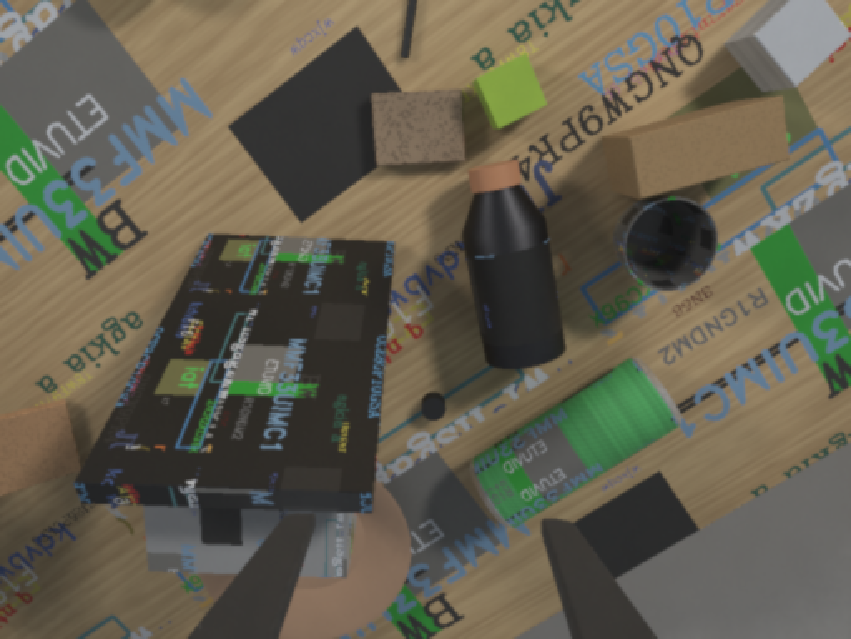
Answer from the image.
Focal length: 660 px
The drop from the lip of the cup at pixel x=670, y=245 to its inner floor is 46 millimeters.
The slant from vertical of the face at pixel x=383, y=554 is 66 degrees.
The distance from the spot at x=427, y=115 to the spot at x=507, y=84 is 51 millimeters.
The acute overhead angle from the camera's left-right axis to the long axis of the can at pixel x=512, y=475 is 35 degrees.
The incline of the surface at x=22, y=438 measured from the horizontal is 36 degrees.
